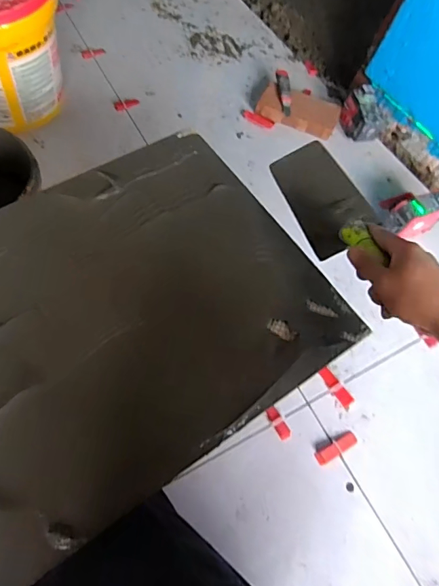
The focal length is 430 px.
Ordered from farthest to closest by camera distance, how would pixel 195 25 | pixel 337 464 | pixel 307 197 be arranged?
pixel 195 25
pixel 337 464
pixel 307 197

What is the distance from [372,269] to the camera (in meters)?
0.515

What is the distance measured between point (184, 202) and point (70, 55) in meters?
0.922

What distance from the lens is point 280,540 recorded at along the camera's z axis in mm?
816

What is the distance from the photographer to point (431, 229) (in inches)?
42.63

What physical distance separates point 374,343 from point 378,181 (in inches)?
18.33

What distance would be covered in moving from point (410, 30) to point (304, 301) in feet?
2.753

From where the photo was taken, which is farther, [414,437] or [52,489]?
[414,437]

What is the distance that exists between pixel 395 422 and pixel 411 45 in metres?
0.859

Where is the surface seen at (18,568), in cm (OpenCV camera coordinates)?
(-19.3, 25.5, 42.5)

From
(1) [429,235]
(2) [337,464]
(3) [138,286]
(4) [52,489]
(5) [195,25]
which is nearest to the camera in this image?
(4) [52,489]

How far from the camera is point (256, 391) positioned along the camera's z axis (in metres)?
0.529

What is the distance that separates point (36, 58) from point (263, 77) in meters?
0.697

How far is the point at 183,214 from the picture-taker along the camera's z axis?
0.610 m

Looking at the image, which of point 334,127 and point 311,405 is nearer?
point 311,405

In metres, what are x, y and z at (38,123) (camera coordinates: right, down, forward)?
(-0.502, -0.471, 1.062)

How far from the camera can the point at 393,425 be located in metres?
0.937

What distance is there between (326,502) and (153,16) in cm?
148.4

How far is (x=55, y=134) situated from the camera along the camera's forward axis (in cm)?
109.3

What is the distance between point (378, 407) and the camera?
3.087 feet

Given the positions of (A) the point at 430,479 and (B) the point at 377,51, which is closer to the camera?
(A) the point at 430,479

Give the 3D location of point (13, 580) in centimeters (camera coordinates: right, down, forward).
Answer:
(-19.6, 26.4, 42.2)

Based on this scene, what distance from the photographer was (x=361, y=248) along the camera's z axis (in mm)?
526
